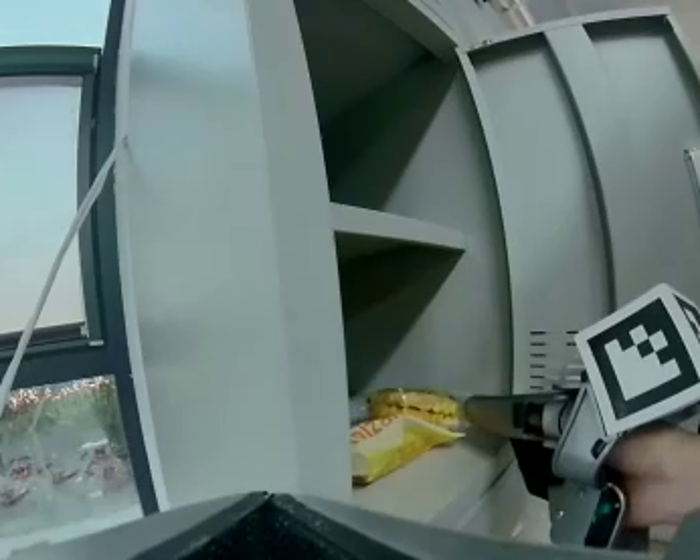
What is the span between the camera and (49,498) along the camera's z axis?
0.50m

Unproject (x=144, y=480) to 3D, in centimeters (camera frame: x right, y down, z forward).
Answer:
(-47.0, 46.9, 50.7)

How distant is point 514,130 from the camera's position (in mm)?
314

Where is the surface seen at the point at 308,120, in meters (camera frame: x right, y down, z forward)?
(-0.015, -0.068, 0.127)

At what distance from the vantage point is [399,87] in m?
0.41

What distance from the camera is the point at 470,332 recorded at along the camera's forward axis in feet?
1.14

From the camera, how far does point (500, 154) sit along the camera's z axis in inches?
12.69

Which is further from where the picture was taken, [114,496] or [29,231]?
[114,496]

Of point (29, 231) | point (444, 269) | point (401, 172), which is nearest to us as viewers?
point (444, 269)

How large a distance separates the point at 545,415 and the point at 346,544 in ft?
0.63

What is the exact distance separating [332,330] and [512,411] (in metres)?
0.18

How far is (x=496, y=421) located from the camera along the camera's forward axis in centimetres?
22.5

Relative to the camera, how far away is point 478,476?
0.727 feet

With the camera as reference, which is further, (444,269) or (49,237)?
(49,237)

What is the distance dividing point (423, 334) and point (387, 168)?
0.23 meters

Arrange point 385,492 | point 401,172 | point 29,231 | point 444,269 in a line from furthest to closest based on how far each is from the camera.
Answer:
point 29,231 → point 401,172 → point 444,269 → point 385,492

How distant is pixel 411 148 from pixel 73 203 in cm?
75.0

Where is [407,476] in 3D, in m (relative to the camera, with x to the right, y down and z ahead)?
(0.054, 0.153, 0.218)

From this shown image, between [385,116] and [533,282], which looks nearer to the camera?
[533,282]

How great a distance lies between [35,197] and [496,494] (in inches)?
39.49

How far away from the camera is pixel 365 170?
45.7 centimetres

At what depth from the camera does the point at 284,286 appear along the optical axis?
10.5 cm
